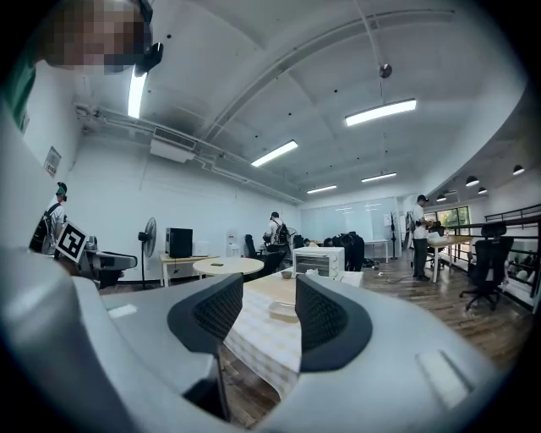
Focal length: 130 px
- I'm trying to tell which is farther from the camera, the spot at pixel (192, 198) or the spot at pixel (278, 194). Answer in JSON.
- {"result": "spot at pixel (278, 194)"}
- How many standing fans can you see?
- I can see one standing fan.
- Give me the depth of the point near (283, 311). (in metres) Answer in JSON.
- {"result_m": 0.56}
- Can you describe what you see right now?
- I see a bright, white-walled workshop or office through a fisheye lens, with my gripper's open jaws in front of a cloth-covered table and several people working around the room.
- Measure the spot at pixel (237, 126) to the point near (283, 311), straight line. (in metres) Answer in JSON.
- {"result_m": 3.38}
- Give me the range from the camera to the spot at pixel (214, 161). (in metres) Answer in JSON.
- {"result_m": 2.90}
